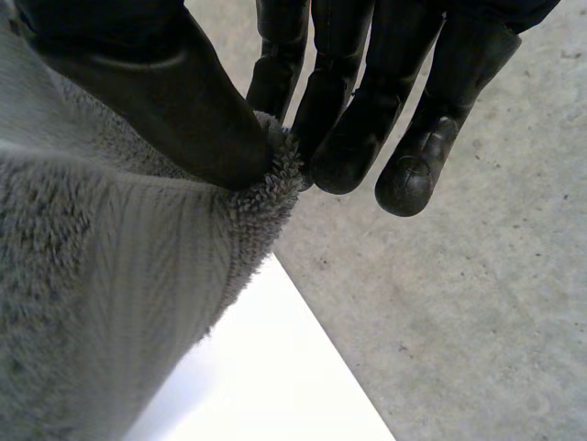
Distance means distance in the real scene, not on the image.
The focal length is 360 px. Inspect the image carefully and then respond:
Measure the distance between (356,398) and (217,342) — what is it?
30.6 cm

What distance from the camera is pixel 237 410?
40.9 cm

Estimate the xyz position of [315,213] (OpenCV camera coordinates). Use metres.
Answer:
(0.049, -0.007, 0.685)

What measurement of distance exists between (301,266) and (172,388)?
1.214 ft

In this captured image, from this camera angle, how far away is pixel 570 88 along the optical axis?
1.680ft

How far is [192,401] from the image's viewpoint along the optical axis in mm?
374

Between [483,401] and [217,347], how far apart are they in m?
0.44

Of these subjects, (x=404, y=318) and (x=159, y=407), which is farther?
(x=404, y=318)

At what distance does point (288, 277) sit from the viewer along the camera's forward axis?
0.70 metres

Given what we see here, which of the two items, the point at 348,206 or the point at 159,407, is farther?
the point at 348,206

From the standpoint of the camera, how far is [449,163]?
585mm

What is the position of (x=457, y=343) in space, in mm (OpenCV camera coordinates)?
(273, 206, 588)

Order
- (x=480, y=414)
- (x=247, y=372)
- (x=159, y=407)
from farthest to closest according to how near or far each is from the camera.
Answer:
(x=480, y=414) → (x=247, y=372) → (x=159, y=407)

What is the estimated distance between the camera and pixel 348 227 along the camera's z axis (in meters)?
0.66

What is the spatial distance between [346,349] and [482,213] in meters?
0.34

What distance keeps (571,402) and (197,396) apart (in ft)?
1.76

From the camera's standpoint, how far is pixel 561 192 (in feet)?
1.71

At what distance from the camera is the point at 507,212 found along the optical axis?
0.55 meters

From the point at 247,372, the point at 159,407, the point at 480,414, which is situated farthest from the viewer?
the point at 480,414

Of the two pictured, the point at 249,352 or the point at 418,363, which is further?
the point at 418,363

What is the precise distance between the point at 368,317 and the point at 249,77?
0.52 meters

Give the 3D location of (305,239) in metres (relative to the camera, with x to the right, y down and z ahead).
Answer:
(0.030, 0.042, 0.695)

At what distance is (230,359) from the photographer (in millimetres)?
450
